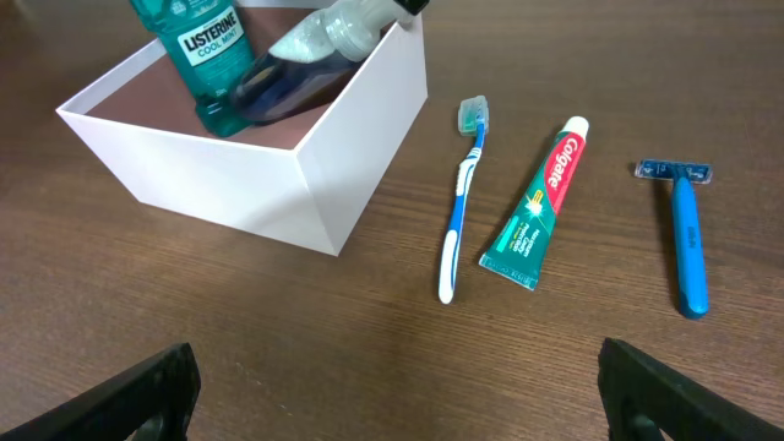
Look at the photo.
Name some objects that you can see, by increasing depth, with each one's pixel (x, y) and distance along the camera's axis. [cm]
1. white box: [305, 181]; 21.4 cm
2. blue razor: [691, 265]; 21.4 cm
3. toothpaste tube: [518, 254]; 23.6 cm
4. clear plastic bottle: [311, 64]; 29.4 cm
5. green mouthwash bottle: [206, 42]; 32.0 cm
6. blue white toothbrush: [473, 114]; 32.5 cm

